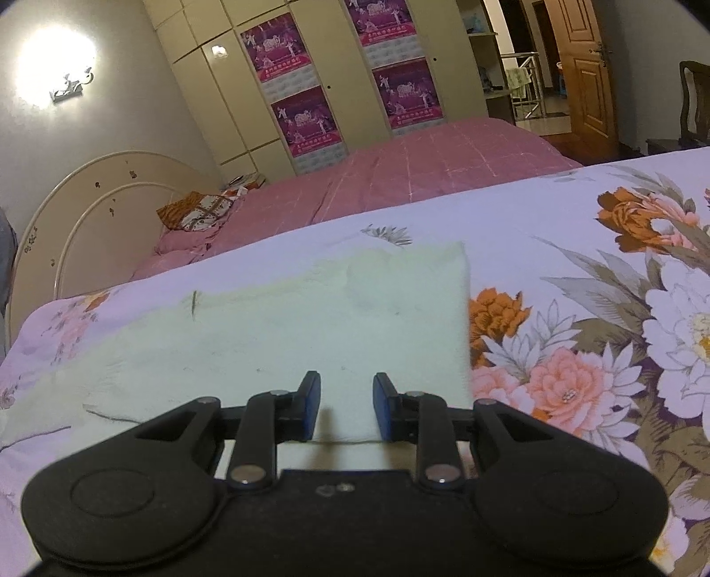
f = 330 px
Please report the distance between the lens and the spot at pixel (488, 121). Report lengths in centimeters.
About 145 centimeters.
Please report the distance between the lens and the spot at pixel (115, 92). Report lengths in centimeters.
About 121 centimeters.
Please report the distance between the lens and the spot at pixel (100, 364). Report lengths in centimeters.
About 31 centimeters.
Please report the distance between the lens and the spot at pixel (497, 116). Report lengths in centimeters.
About 206 centimeters.
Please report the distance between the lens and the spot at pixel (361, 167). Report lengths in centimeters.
About 138 centimeters.
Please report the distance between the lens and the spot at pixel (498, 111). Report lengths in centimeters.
About 204 centimeters.
